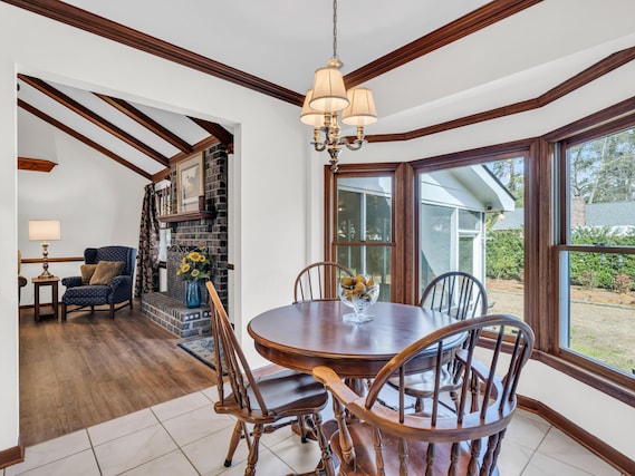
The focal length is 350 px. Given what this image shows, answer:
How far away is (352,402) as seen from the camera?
1.15 meters

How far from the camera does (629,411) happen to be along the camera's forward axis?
5.80 feet

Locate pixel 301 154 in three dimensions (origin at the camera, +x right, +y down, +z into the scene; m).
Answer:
(-0.15, -0.84, 3.54)

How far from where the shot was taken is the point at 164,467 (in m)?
1.95

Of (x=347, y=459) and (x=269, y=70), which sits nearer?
(x=347, y=459)

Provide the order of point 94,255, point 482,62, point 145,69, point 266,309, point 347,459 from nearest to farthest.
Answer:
1. point 347,459
2. point 482,62
3. point 145,69
4. point 266,309
5. point 94,255

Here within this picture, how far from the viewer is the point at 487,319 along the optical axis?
3.29 feet

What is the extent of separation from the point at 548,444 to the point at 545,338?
0.68 m

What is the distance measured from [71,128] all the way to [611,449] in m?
8.02

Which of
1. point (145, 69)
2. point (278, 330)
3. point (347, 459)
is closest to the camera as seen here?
point (347, 459)

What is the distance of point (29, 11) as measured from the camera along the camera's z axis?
213 cm

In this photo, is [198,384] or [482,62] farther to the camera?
[198,384]

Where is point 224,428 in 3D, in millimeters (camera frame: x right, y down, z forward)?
(-604, 1253, 2332)

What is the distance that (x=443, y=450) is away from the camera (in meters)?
1.28

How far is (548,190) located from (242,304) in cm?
258

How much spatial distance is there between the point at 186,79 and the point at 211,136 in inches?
74.3

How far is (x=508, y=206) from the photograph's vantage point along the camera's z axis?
9.18 ft

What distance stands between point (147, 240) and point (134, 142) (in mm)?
1930

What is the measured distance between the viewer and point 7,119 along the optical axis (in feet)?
6.69

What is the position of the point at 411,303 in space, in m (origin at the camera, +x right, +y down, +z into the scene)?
(0.89, 0.62, 3.28)

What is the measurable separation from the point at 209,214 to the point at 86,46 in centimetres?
251

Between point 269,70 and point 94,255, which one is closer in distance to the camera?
point 269,70

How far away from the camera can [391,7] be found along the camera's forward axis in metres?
2.14
